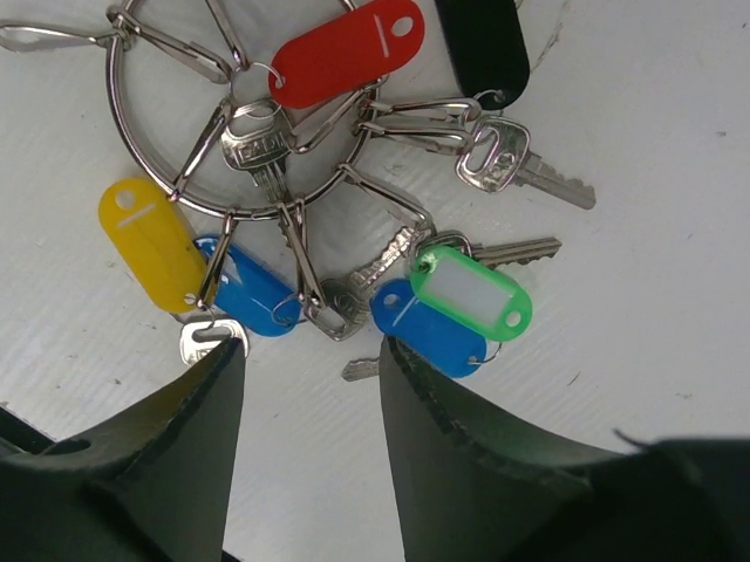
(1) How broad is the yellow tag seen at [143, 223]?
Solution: Roughly 0.023 m.
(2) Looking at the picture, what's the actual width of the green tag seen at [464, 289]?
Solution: I'd put it at 0.021 m.
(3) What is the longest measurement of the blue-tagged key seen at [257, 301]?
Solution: Somewhere around 0.033 m.
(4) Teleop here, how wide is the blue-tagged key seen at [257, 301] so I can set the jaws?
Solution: Approximately 0.022 m.
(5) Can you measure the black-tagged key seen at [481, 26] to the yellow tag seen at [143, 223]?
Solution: Straight line: 0.122 m.
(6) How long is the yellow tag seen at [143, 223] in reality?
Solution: Maybe 0.043 m.
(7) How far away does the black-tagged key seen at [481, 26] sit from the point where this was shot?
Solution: 0.153 m or so.
